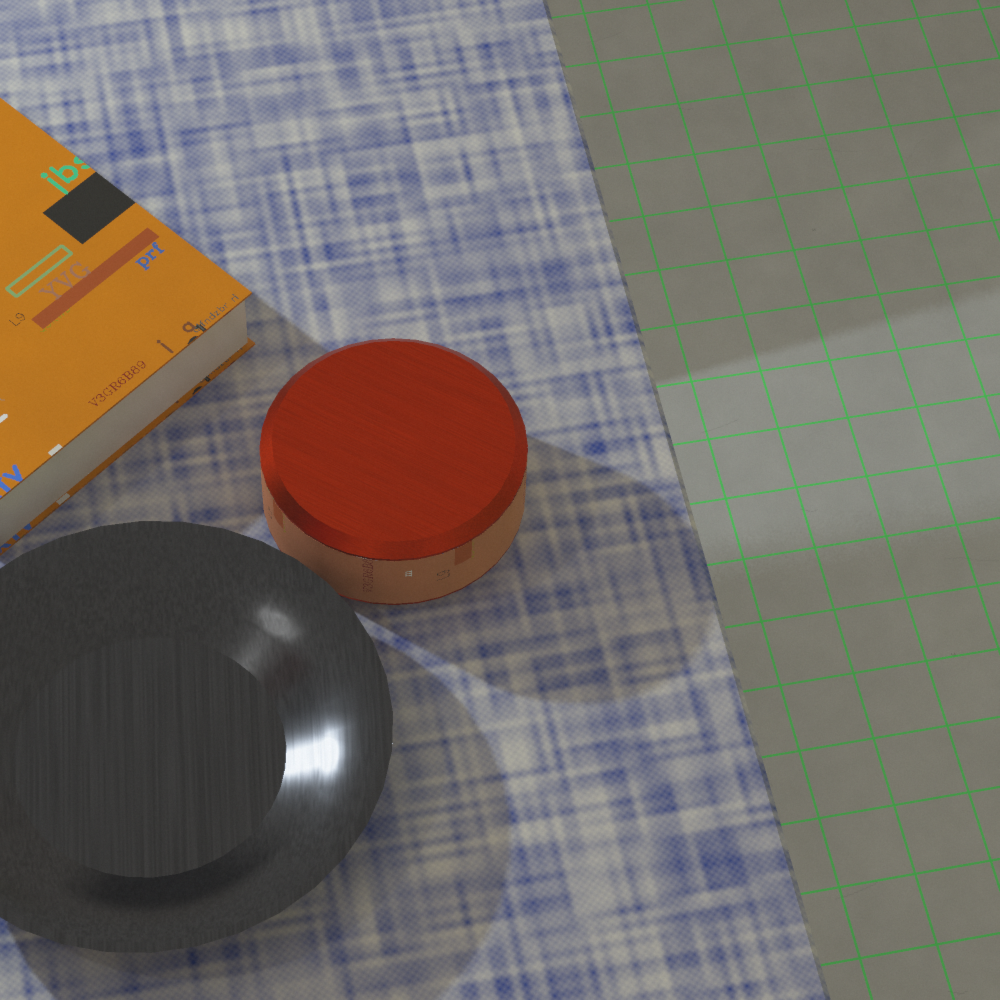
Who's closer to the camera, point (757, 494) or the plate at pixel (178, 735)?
The plate at pixel (178, 735)

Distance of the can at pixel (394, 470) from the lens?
988 mm

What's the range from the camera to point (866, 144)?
2259 mm

